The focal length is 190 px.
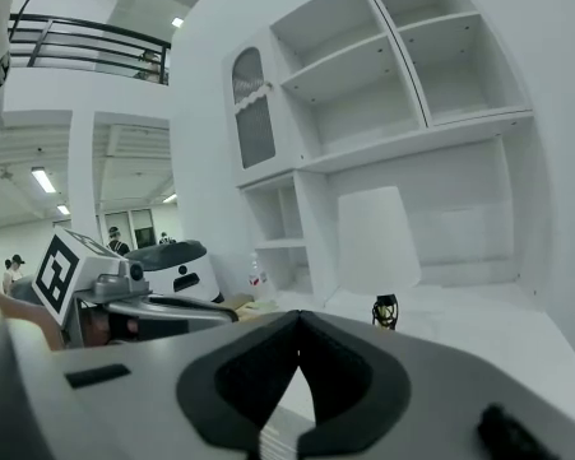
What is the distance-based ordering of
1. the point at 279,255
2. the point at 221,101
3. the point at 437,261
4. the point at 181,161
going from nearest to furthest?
the point at 437,261 → the point at 279,255 → the point at 221,101 → the point at 181,161

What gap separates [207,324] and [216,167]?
1324 mm

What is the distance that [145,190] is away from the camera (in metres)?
3.545

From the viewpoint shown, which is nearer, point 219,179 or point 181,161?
point 219,179

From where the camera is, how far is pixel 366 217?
304 mm

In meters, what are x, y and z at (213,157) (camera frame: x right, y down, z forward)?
(-0.531, -0.511, 1.275)

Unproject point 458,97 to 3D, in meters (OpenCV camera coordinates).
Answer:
(0.594, -0.457, 0.438)

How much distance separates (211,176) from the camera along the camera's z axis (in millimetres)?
1328

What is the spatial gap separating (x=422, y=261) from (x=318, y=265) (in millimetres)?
408

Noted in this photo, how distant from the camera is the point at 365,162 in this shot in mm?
660

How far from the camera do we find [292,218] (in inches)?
37.37

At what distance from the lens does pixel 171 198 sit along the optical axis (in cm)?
404.2

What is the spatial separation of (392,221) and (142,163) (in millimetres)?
4061

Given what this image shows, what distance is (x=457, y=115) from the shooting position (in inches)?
18.09

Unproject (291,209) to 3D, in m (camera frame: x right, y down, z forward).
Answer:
(0.019, -0.100, 0.944)

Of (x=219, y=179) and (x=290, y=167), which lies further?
(x=219, y=179)

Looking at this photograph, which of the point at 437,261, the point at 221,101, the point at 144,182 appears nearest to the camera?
the point at 437,261

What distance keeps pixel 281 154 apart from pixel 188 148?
129.2 centimetres

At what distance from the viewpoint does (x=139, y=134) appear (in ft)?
6.824

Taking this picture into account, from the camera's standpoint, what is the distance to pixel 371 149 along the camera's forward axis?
50.0 cm

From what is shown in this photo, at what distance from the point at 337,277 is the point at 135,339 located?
76.7cm

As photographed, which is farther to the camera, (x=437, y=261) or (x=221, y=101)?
(x=221, y=101)

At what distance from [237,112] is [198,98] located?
0.981 m
